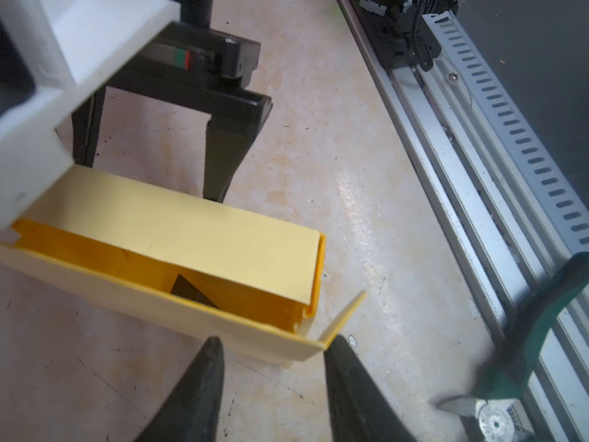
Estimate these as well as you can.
Which way should the gripper move sideways to bump into the green-handled pliers at <502, 382>, right or left, from the camera's view?
[a] left
[b] right
[b] right
Suppose the green-handled pliers at <502, 382> gets nudged to the left in the picture; would it end up more centred?
[a] no
[b] yes
[b] yes
